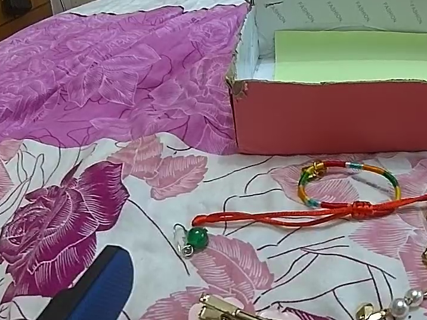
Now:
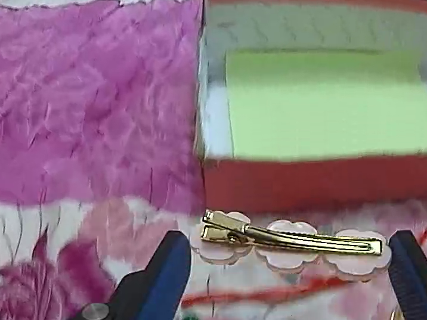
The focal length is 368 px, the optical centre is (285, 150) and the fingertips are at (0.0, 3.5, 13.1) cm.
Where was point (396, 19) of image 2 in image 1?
out of view
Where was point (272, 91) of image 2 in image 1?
[319, 64]
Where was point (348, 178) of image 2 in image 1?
[378, 113]
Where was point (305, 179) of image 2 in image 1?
[333, 112]
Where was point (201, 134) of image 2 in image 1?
[234, 69]
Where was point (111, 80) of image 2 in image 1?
[165, 57]
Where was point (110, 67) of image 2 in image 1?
[165, 49]
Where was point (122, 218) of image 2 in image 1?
[151, 148]
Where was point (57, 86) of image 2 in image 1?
[113, 61]
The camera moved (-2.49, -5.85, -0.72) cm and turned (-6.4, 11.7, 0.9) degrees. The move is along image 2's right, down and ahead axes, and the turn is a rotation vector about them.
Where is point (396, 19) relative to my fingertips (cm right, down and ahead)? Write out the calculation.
Match in image 1: out of view, so can't triangulate
Depth ≈ 31.4 cm
Right of the camera ≈ 10.3 cm
Down from the camera ≈ -12.1 cm
Offset = (right, down, depth) − fingertips = (10.3, -12.1, 31.4) − (0.0, 3.5, 13.1) = (10.3, -15.6, 18.3) cm
Between the fingers? no
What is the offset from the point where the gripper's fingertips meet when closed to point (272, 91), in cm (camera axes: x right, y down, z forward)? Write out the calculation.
Match in image 1: (319, 64)
Lens distortion: small
With the camera's turn undone = (319, 64) rotated by (6.4, -11.7, -0.9) degrees = (242, 19)
Shift in y = 19 − 91 = -72 px
Pixels from centre = 19 − 150 = -131 px
Depth = (focal length × move down − pixels from centre × move ahead) / shift = (368 × (-5.85) − (-131) × (-0.72)) / (-72) = (-2152.8 − 94.32) / (-72) = -2247.12 / (-72) = 31.2 cm
Right of the camera = (x − centre x) × depth / focal length = (272 − 285) × 31.2 / 368 = -1.1 cm
Down from the camera = (y − centre y) × depth / focal length = (91 − 150) × 31.2 / 368 = -5.0 cm
Offset = (right, down, depth) − fingertips = (-1.1, -5.0, 31.2) − (0.0, 3.5, 13.1) = (-1.1, -8.5, 18.1) cm
Between the fingers? no
